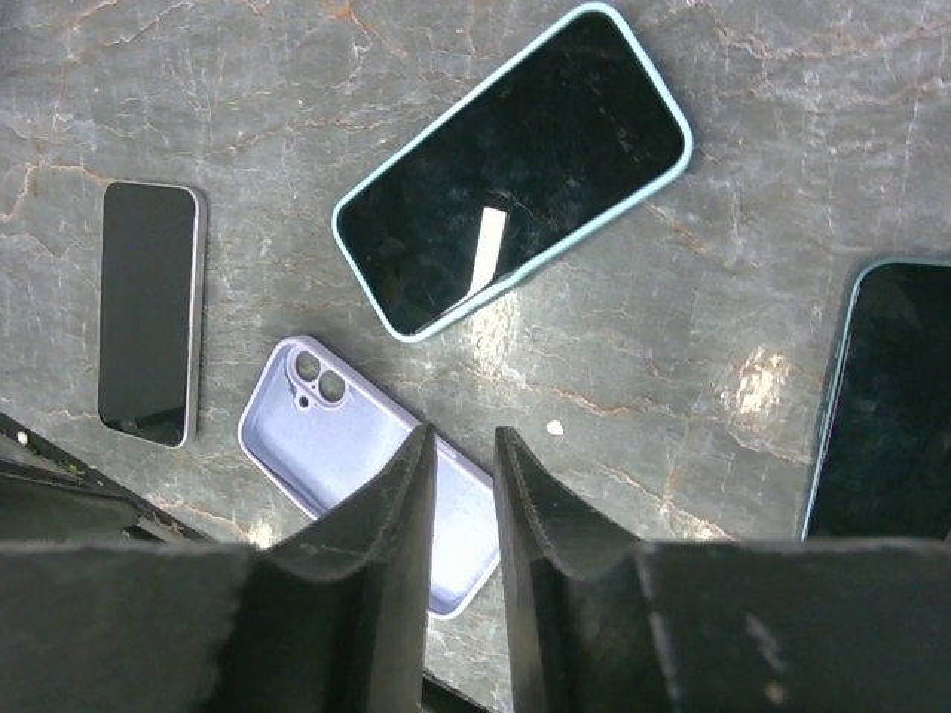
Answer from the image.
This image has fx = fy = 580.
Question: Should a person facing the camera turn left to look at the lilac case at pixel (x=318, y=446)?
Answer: no

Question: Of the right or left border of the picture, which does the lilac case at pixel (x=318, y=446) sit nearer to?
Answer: left

